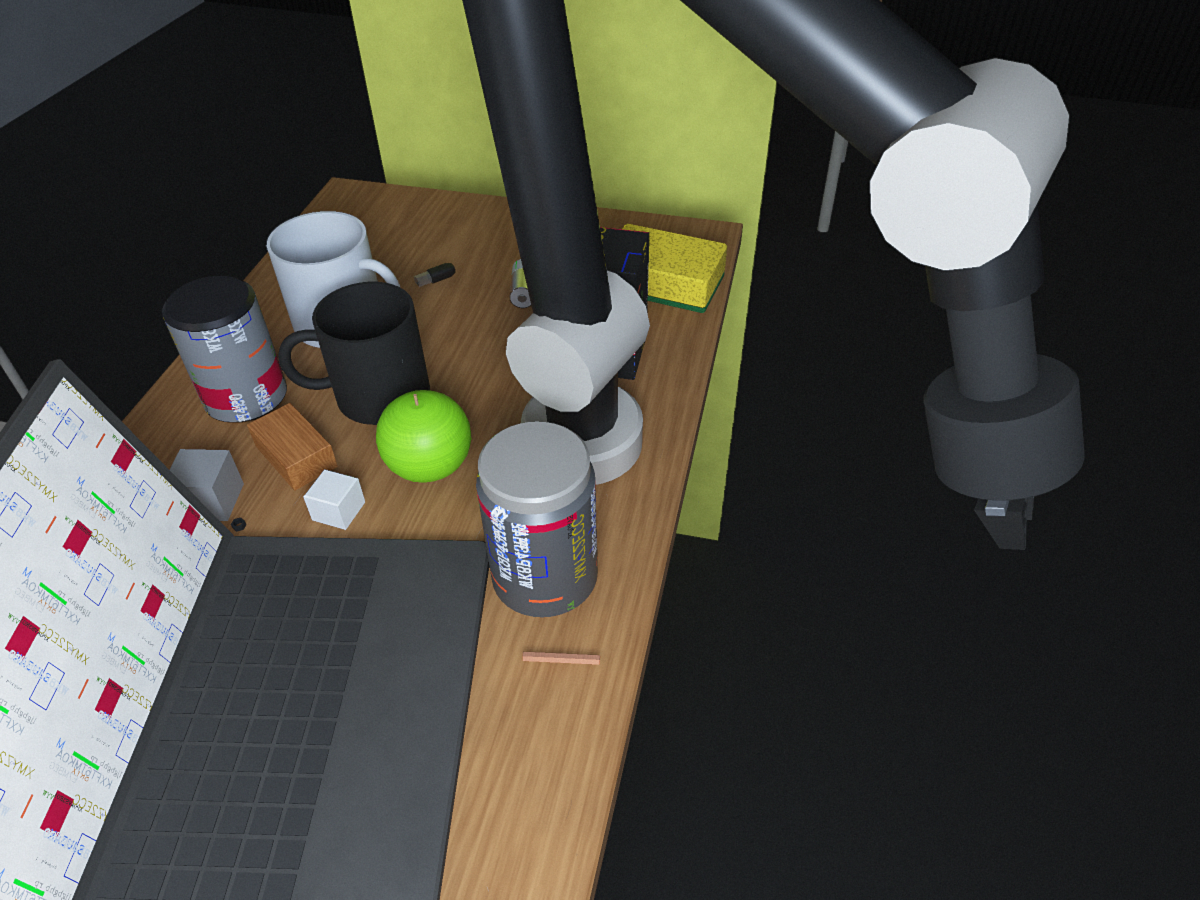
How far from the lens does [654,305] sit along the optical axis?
91.3cm

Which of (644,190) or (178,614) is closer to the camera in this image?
(178,614)

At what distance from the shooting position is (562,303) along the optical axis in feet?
2.096

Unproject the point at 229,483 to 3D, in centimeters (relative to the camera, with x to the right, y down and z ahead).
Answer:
(-29.6, 2.7, 72.4)

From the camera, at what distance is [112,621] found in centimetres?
57.1

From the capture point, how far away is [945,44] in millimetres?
2903

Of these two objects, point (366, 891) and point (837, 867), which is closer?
point (366, 891)

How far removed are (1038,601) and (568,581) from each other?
4.023ft

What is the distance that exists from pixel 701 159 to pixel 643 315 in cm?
52.8

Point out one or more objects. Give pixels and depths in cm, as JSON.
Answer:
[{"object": "laptop", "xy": [214, 684], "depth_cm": 60.7}]

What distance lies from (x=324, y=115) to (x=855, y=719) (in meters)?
2.443

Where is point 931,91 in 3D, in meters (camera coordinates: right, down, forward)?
(0.161, -0.174, 0.440)

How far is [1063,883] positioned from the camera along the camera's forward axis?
1.239 metres

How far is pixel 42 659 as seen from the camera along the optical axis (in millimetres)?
519

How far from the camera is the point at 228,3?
3.557m

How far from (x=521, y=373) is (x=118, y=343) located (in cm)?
175.9

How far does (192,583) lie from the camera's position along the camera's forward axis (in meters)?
0.645

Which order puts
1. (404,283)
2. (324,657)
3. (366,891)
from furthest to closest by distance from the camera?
(404,283) > (324,657) > (366,891)
